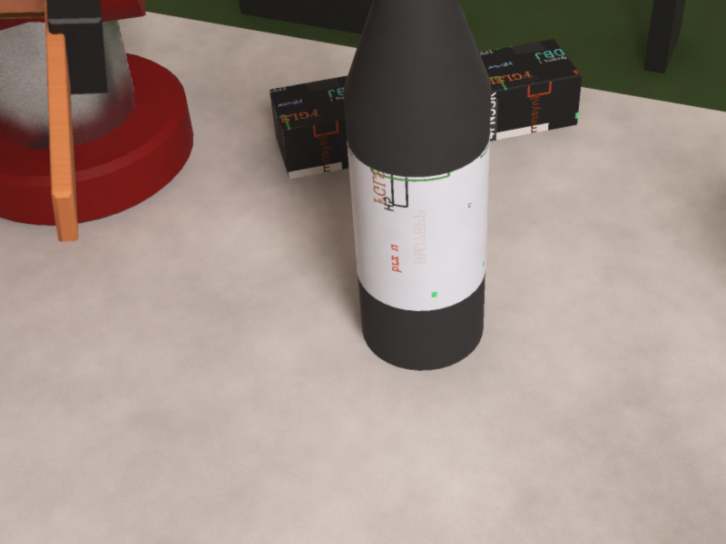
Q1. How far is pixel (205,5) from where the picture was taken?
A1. Pixel (205,5) sits about 101.5 inches away.

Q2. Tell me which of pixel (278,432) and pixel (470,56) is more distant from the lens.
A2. Pixel (278,432), by depth.

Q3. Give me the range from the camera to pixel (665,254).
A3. I'd estimate 21.6 inches.

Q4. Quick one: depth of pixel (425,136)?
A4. 16.0 inches from the camera.

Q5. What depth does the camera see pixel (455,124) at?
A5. 16.1 inches from the camera.

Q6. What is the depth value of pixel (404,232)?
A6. The camera is 17.4 inches from pixel (404,232).

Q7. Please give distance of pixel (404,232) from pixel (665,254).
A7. They're about 7.0 inches apart.

